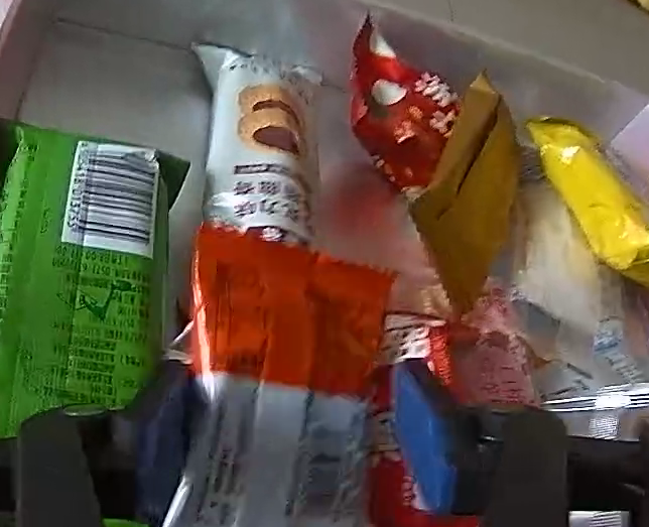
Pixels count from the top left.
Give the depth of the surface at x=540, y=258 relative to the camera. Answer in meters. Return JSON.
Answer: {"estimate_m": 0.231}
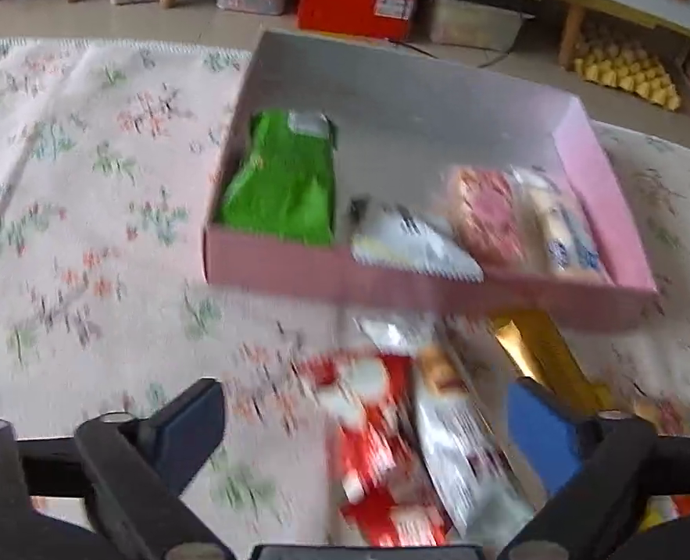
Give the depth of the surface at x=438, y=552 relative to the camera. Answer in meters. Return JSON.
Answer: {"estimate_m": 0.063}
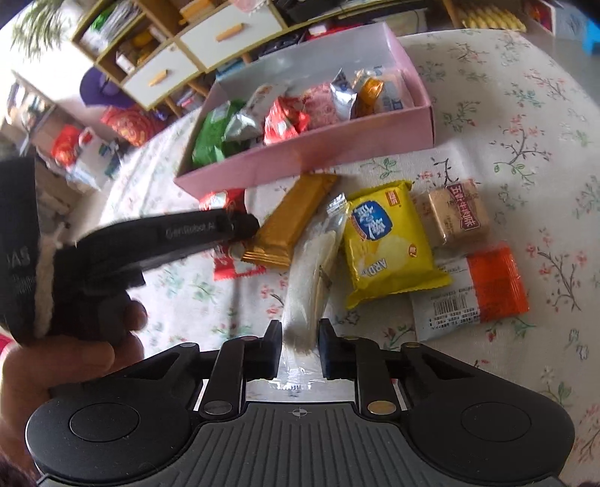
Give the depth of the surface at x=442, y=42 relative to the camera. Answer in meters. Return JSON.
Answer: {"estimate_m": 0.242}
